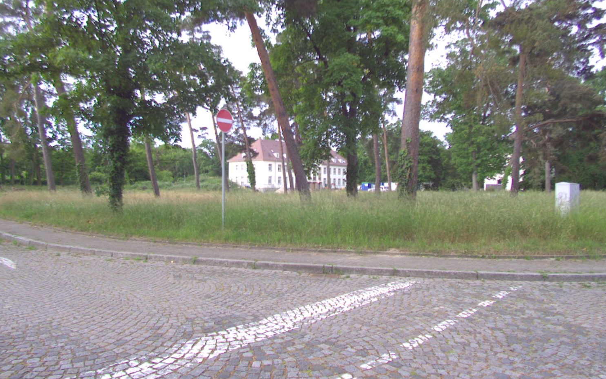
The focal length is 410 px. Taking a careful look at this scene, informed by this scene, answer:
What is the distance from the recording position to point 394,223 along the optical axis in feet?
32.3

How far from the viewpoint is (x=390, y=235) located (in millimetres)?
9437

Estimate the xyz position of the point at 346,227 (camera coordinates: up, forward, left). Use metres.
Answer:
(-0.85, 9.59, -0.99)

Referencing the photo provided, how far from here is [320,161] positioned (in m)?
21.9

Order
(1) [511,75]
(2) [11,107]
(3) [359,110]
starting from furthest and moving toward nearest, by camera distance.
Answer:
(2) [11,107] > (3) [359,110] > (1) [511,75]

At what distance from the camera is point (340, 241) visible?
930cm

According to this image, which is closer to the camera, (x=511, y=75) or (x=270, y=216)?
(x=270, y=216)

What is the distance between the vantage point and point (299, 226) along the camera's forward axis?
9.87 m

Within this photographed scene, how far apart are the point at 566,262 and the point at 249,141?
55.3 meters

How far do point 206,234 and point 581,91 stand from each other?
864 inches

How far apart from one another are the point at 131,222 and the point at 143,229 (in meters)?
0.98

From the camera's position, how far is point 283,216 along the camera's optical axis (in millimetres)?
9944

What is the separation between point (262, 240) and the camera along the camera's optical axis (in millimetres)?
9588

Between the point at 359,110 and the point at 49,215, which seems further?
the point at 359,110

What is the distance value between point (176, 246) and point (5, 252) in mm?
3923

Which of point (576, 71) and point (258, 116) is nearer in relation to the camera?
point (576, 71)

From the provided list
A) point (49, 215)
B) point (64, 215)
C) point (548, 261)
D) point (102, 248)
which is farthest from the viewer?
point (49, 215)

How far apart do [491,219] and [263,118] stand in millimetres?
48411

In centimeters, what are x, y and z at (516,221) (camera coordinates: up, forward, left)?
(-72, 984, -498)

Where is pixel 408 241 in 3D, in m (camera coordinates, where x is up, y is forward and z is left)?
(-1.12, 9.28, -2.35)

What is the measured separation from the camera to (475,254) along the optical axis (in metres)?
8.77

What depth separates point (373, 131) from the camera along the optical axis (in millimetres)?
25168

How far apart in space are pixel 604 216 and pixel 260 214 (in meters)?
8.37
